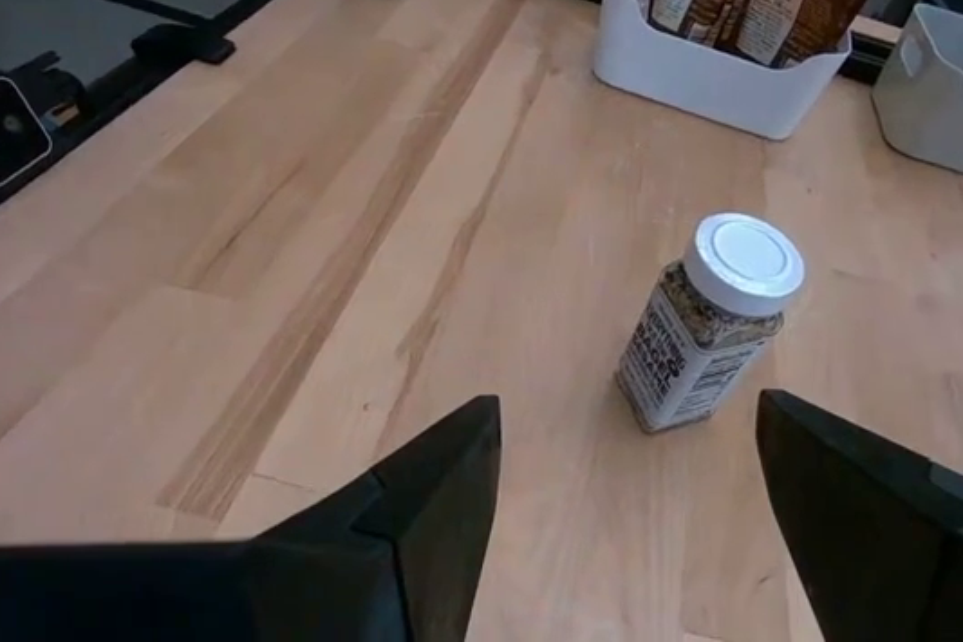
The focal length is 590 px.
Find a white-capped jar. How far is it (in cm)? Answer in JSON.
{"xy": [723, 290], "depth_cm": 21.6}
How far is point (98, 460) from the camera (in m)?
0.231
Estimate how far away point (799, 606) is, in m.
0.251
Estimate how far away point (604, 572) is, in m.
0.244
